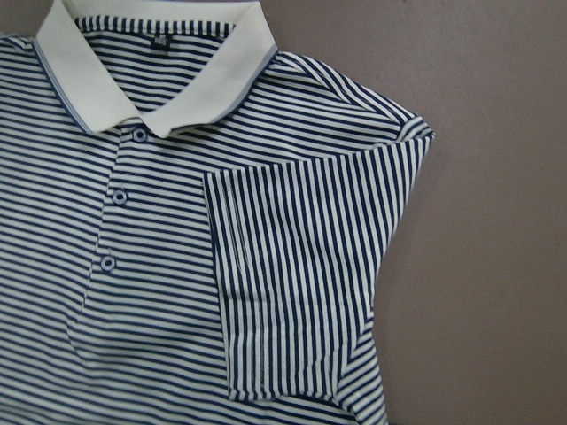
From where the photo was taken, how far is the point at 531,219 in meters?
0.30

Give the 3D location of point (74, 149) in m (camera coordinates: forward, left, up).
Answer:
(0.314, 0.161, 0.048)

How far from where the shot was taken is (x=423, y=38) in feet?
1.04

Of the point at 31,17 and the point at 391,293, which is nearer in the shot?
the point at 391,293

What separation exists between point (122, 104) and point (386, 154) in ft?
0.66

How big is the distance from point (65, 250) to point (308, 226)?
7.13 inches

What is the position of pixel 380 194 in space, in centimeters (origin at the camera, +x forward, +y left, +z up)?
(29.3, -6.9, 1.2)

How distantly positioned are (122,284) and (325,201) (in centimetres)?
16.0

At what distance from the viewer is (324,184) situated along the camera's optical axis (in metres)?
0.30

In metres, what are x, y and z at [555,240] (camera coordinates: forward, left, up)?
(0.294, -0.195, -0.021)

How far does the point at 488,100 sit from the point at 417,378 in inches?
8.30

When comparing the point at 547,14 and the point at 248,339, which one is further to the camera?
the point at 547,14

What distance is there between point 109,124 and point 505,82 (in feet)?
0.98

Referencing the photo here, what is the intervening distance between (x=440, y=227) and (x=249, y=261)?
0.14m

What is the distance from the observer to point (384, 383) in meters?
0.29

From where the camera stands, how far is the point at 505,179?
301mm

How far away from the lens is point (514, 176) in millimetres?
301

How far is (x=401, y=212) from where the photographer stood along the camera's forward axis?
0.972ft

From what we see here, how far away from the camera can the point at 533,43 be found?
0.31m

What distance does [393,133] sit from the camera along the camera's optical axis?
300 millimetres
